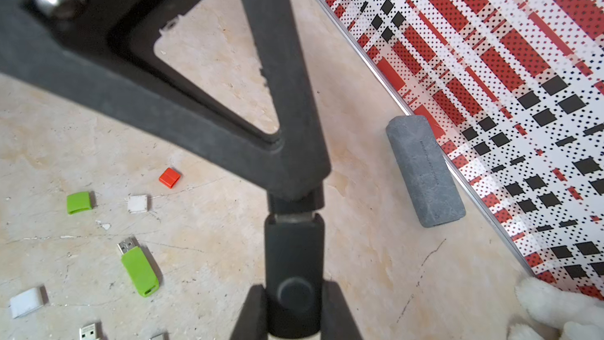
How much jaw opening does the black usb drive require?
0.7 in.
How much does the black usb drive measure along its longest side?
1.6 in.
